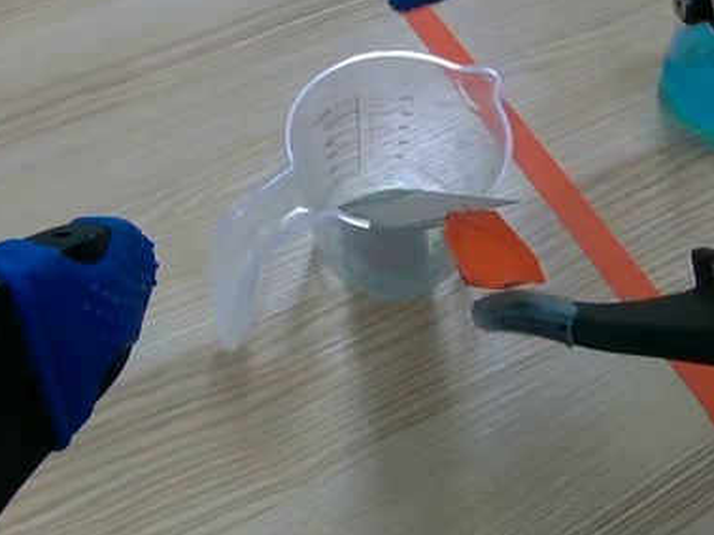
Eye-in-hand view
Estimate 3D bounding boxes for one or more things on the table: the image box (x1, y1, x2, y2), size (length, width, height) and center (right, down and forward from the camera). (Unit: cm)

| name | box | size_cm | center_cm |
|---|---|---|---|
| clear plastic measuring cup | [212, 51, 512, 350] | [13.2, 9.1, 8.7] | [0.6, -1.8, 33.5] |

